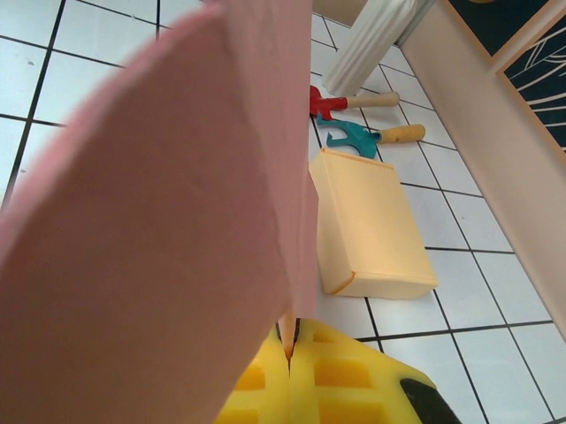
**Question:** In terms of distance from the camera, does the point at [101, 79] exceed the point at [541, 237]? (Y/N)
**Answer:** N

**Question:** Tell me how far into the scene the point at [502, 139] sits, measured from the camera. Round it.
**Answer:** approximately 23 in

**Question:** The point at [474, 365] nearer to the lens than the point at [420, 126]? (Y/N)
**Answer:** Y

**Question:** What distance is the point at [343, 303] from the camera at? Round it.
**Answer:** approximately 13 in

**Question:** Is the point at [357, 99] less than 28 in away from where the picture was taken? (Y/N)
**Answer:** Y

**Question:** The point at [357, 99] is how far from the point at [541, 237]? Round it.
**Answer:** approximately 13 in

